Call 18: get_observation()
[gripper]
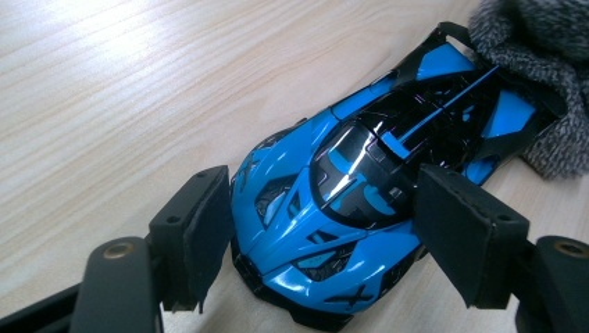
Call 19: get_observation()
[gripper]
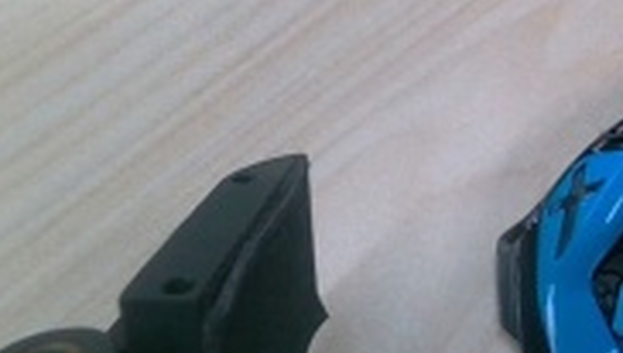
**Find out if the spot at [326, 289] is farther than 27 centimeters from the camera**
No.

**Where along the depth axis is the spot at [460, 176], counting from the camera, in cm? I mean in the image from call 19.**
Approx. 13.4 centimeters.

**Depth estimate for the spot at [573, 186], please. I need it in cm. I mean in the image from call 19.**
Approx. 10.6 centimeters.

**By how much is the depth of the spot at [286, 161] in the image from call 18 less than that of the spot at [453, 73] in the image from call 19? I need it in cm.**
3.2 centimeters.

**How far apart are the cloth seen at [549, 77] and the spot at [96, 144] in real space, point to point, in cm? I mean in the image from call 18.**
Approx. 20.2 centimeters.

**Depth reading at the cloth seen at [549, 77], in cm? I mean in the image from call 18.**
Approx. 13.2 centimeters.

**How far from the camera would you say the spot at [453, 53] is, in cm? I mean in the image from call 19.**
Approx. 14.4 centimeters.

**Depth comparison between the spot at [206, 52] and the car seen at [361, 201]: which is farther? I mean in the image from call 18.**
The spot at [206, 52].

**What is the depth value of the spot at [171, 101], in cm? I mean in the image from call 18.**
Approx. 14.7 centimeters.

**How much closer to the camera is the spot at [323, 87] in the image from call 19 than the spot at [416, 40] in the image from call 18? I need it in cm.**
4.7 centimeters.

